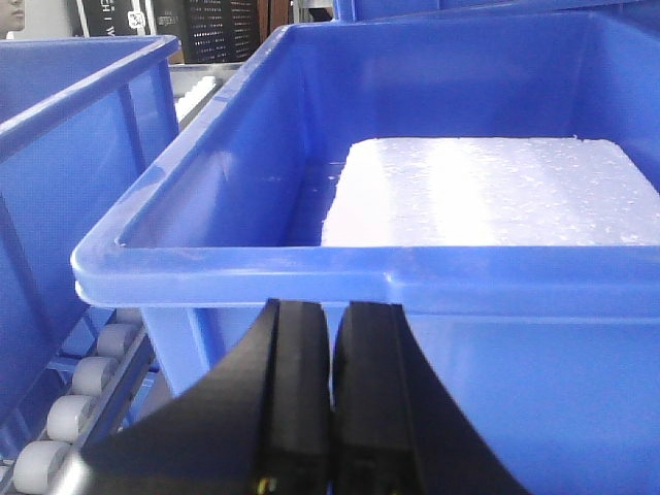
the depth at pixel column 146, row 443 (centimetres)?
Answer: 7
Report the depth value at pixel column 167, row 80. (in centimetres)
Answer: 57
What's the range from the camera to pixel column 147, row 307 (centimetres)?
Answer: 19
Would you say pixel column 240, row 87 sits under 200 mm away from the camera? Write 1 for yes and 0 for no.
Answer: 0
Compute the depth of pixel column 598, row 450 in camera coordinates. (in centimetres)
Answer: 21
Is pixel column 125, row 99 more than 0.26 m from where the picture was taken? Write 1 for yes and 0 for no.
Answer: 1
